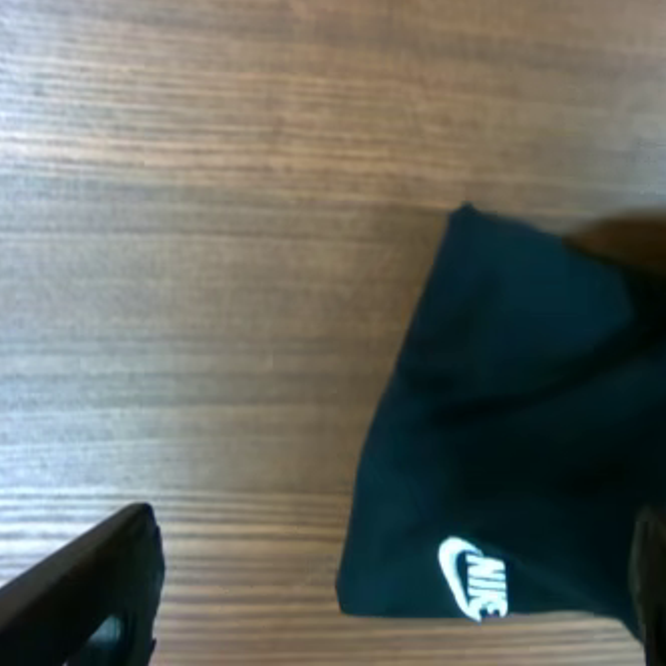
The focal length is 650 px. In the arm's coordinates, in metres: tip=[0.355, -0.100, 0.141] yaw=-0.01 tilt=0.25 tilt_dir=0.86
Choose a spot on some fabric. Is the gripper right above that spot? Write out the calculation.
Fabric: at (604, 392)
Where the gripper would land: (332, 290)
Gap right in the picture ≈ 0.102 m
Gap up in the picture ≈ -0.038 m
Picture right, in the arm's axes = (cos(yaw), sin(yaw)) = (cos(-0.01), sin(-0.01)) = (1.000, -0.010)
Picture up, in the arm's axes = (-sin(yaw), cos(yaw)) = (0.010, 1.000)
Move = gap right × picture right + gap up × picture up = 0.102 × (1.000, -0.010) + (-0.038) × (0.010, 1.000) = (0.102, -0.039) m
New position = tip + move = (0.355, -0.100) + (0.102, -0.039) = (0.457, -0.139) m
Distance to move = √(0.102² + (-0.039)²) = 0.109 m
Lined up (within 0.02 m)? 0.109 ≥ 0.02, so no
